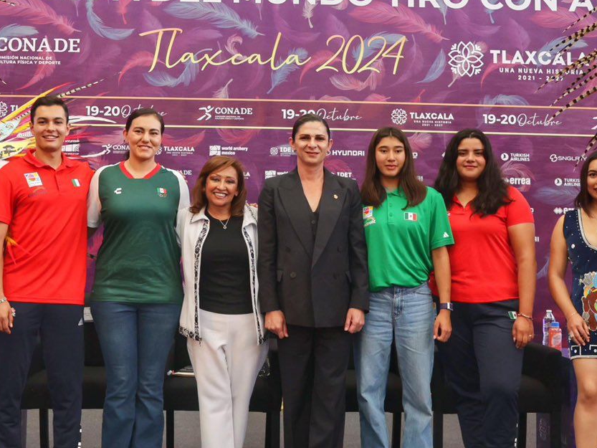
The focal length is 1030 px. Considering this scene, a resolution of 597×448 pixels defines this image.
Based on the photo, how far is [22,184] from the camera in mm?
3785

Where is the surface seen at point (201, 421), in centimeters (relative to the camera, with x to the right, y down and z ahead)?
(-36, 74, 387)

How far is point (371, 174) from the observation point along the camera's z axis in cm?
397

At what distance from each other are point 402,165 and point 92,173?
118 cm

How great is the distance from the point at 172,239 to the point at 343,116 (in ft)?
7.07

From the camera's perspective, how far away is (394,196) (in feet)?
12.9

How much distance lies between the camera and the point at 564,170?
593cm

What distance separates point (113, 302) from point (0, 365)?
18.5 inches

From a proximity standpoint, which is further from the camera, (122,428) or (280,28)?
(280,28)

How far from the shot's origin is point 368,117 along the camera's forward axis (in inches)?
229

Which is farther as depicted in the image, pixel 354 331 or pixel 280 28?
pixel 280 28

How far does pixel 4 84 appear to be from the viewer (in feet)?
18.4

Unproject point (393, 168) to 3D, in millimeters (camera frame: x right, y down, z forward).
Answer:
(358, -212, 3916)

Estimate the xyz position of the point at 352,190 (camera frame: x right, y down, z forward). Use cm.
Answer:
(20, -13, 387)

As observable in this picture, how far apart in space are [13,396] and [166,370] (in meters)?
0.69

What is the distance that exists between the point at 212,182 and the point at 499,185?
109 centimetres

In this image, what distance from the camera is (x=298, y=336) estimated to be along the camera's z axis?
12.6 feet

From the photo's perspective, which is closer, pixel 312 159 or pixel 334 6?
pixel 312 159

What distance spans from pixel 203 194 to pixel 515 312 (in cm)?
127

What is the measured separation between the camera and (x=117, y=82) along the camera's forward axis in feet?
18.7

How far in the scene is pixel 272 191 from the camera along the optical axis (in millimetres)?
3870
